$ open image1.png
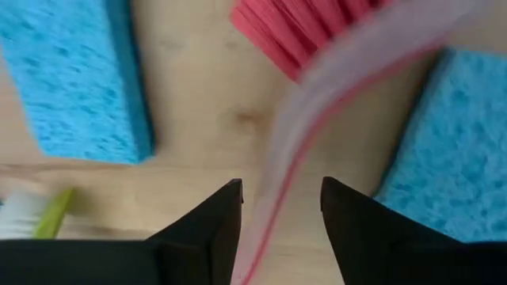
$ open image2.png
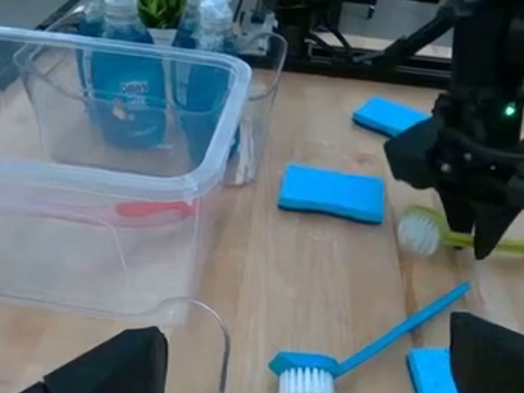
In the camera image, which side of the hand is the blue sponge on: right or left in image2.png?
right
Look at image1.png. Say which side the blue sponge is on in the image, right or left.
left
